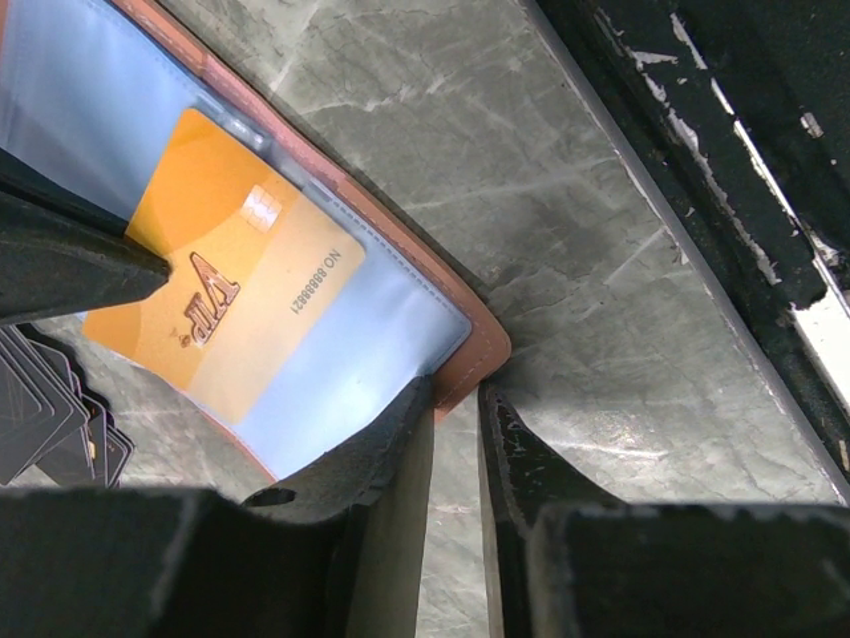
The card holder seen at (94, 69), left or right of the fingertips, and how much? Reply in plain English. Compared with the fingertips, the card holder seen at (94, 69) sits off to the side by 9.3 cm left.
